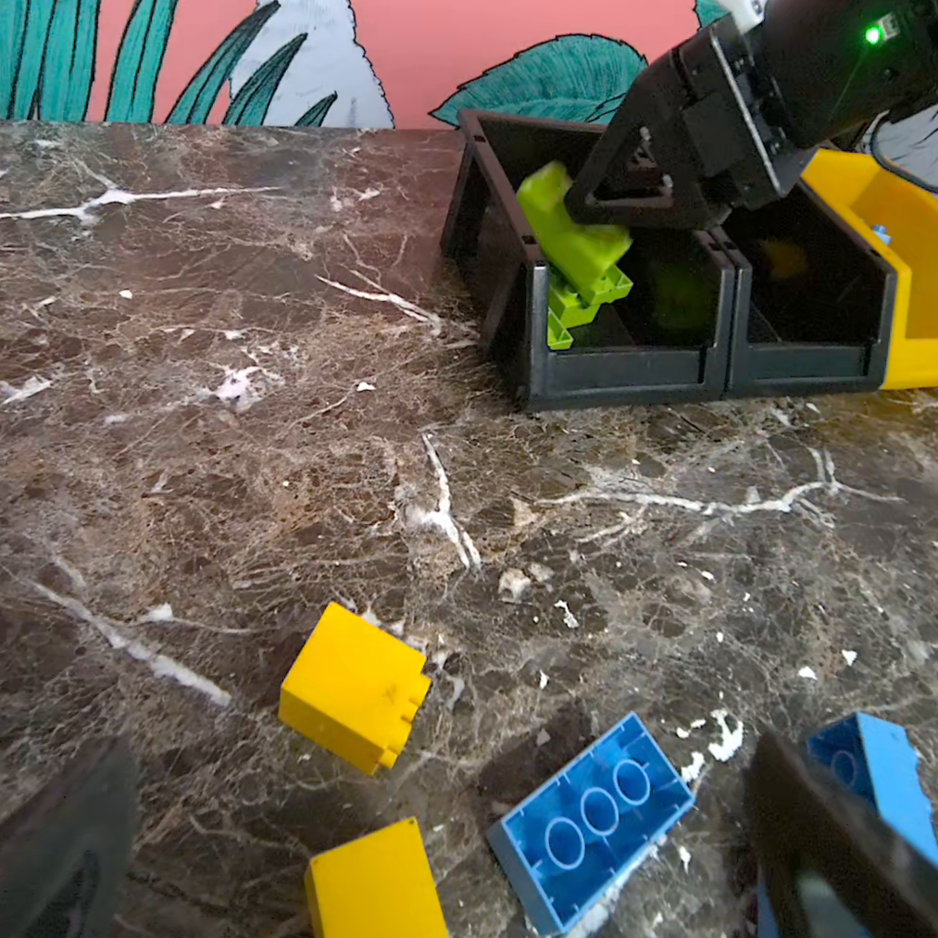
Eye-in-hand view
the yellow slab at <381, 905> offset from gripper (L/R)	1.3 centimeters to the left
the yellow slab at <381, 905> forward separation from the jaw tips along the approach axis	3.5 centimeters
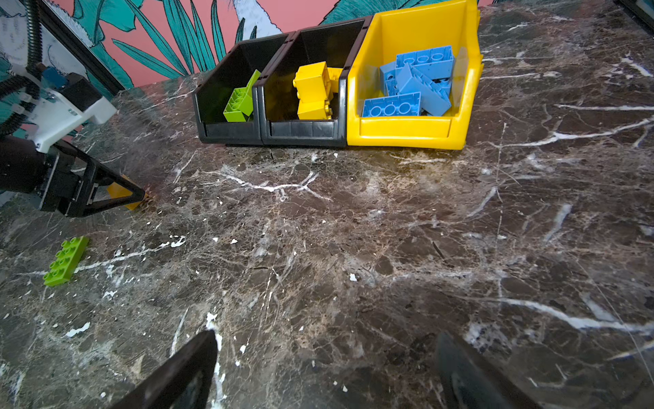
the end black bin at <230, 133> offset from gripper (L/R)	13.3 centimeters to the left
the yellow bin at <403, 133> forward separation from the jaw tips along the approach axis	18.6 centimeters
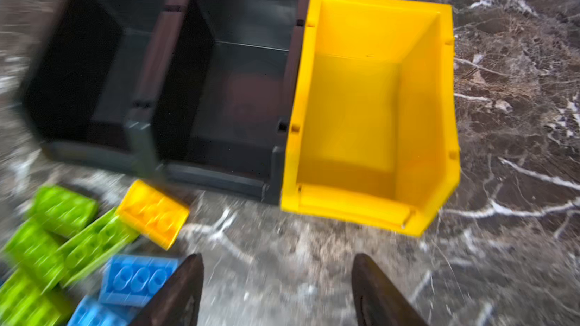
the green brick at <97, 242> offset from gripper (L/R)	17.3 centimeters to the left
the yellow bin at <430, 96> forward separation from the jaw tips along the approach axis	12.4 centimeters
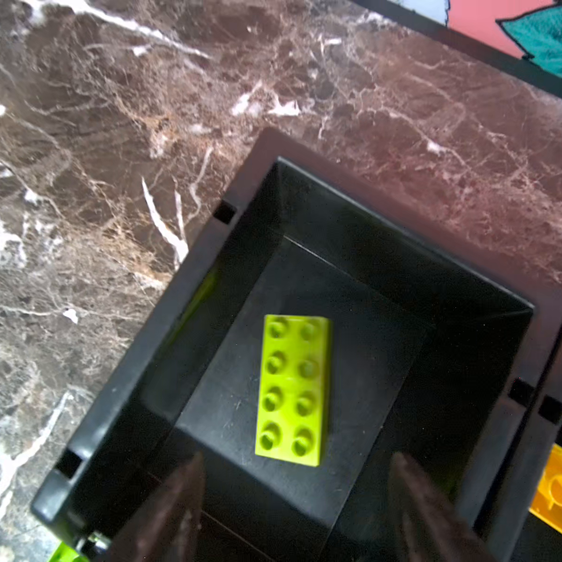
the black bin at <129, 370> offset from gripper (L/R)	5.2 centimeters to the left
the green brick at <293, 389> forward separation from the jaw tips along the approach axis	4.4 centimeters
